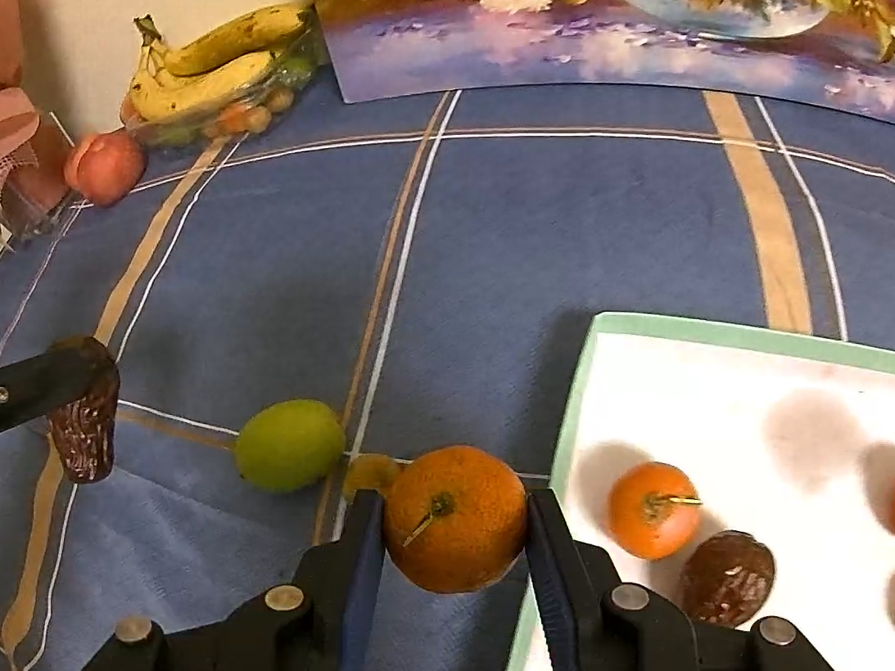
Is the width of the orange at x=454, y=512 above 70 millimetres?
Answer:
no
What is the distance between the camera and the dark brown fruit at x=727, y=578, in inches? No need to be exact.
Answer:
6 inches
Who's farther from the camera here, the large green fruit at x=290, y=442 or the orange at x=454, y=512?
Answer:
the large green fruit
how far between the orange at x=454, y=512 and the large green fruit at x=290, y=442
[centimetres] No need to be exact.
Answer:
12 centimetres
